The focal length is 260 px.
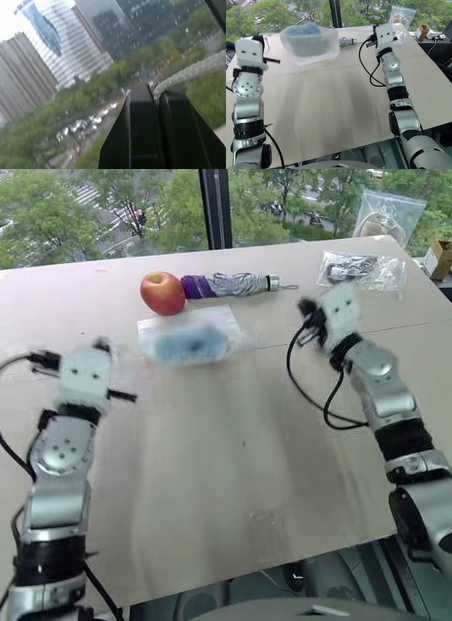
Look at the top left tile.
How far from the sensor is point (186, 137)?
0.216 ft

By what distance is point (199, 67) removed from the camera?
0.09 meters

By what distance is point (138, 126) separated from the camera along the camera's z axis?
0.07 meters

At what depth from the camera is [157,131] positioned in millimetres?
70

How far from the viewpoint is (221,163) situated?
0.205 feet

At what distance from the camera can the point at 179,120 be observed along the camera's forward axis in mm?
70

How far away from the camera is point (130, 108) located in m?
0.08

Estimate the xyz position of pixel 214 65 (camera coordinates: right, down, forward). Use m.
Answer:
(0.033, -0.006, 0.083)

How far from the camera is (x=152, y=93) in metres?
0.09

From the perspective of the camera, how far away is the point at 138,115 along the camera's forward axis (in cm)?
7.3
